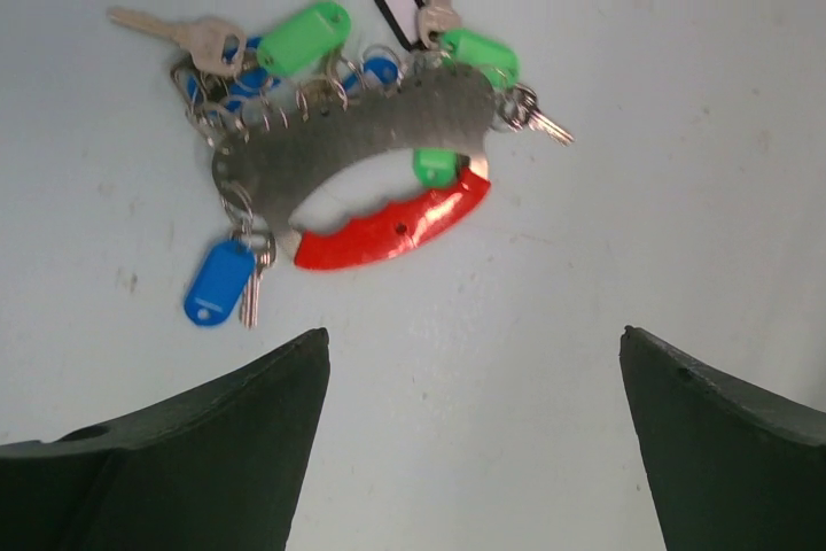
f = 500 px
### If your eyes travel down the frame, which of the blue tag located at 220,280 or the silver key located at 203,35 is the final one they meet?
the blue tag

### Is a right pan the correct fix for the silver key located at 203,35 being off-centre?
no

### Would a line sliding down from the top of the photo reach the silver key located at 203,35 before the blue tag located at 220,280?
yes

